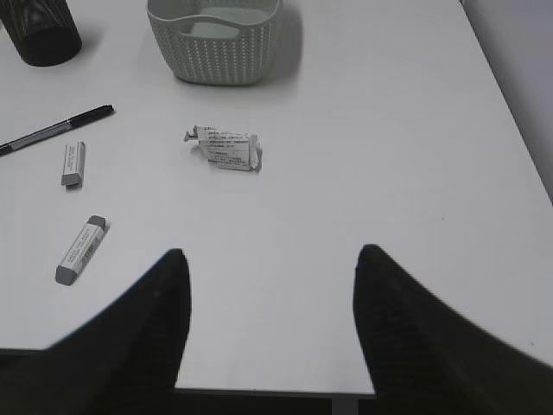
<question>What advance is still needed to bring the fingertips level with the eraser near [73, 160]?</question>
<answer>Roughly 32.0 cm ahead of the tips.</answer>
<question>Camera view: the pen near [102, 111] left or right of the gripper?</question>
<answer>left</answer>
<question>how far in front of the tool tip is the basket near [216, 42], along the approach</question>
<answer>Roughly 39.5 cm.</answer>
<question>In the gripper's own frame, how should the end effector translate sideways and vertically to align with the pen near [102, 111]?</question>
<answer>Move 19.0 cm to the left and 4.7 cm down.</answer>
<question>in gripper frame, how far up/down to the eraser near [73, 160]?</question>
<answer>It's 8.0 cm down in the gripper's frame.</answer>
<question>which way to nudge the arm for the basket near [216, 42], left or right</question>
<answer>left</answer>
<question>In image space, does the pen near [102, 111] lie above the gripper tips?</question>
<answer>Yes.</answer>
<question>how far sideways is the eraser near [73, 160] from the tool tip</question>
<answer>I'd say 20.1 cm to the left.</answer>
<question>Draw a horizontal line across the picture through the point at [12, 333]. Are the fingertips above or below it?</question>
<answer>The fingertips appear above the point at [12, 333] in the picture.</answer>
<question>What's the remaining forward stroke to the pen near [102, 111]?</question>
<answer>Around 39.0 cm forward.</answer>
